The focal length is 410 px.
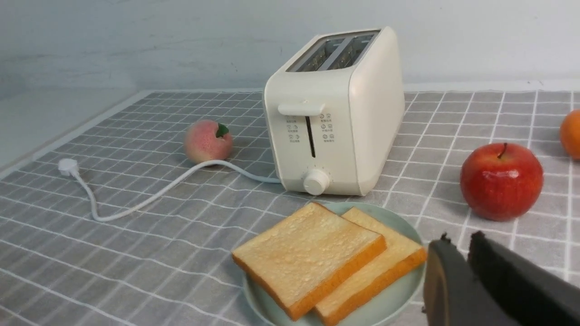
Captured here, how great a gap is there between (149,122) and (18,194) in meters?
0.30

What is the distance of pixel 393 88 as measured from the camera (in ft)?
1.85

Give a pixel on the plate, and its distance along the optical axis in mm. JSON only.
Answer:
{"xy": [393, 303], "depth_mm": 379}

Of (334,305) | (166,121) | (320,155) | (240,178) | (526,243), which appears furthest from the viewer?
(166,121)

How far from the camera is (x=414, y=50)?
78.7 cm

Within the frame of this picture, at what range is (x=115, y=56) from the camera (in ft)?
4.06

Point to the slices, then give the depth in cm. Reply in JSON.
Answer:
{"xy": [308, 251], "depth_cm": 41.0}

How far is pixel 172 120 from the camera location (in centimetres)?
94.6

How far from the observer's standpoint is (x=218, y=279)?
1.513 ft

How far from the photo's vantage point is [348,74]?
0.45 m

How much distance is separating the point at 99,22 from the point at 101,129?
38.1 cm

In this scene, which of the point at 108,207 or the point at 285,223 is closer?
the point at 285,223

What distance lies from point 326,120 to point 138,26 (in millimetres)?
865

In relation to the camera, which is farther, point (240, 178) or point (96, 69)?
point (96, 69)

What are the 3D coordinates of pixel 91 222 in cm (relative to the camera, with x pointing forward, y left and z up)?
(62.7, 31.4, -8.0)

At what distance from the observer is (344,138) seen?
470 mm

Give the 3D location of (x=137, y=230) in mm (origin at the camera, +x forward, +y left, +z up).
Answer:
(582, 227, -85)

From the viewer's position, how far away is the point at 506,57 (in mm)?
717

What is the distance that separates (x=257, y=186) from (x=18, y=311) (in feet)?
1.08
